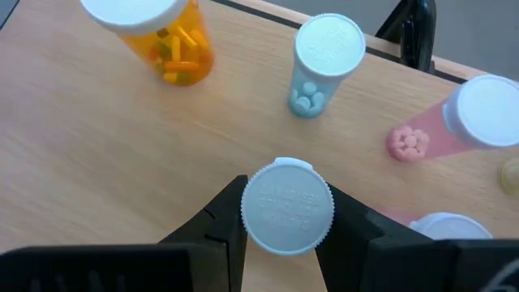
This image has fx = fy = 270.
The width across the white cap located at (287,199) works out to 1.0 inches.
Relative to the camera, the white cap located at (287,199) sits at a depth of 2.9 inches.
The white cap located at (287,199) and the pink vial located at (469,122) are 2.8 inches apart.
